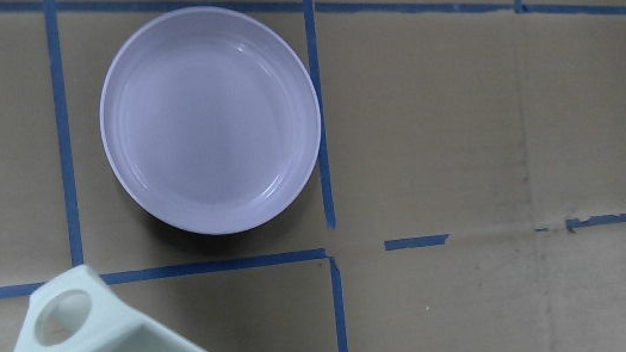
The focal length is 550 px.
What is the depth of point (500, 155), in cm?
57.4
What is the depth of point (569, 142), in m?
0.591
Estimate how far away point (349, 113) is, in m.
0.540
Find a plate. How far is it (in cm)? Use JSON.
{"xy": [211, 117], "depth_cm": 50.8}
